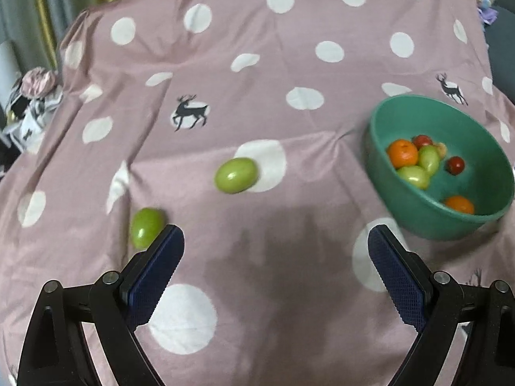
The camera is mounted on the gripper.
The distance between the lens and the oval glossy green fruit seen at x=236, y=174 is 10 inches.
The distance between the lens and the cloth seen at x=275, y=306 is 7 inches.
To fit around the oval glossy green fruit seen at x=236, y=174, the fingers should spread 2 inches.
